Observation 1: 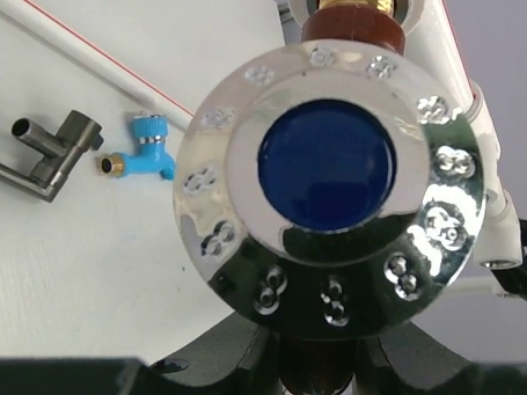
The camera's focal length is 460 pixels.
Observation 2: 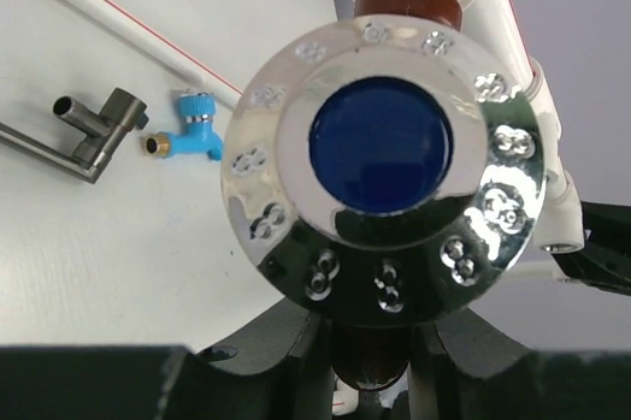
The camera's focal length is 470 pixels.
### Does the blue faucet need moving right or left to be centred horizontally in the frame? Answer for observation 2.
right

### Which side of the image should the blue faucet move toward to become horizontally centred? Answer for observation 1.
right

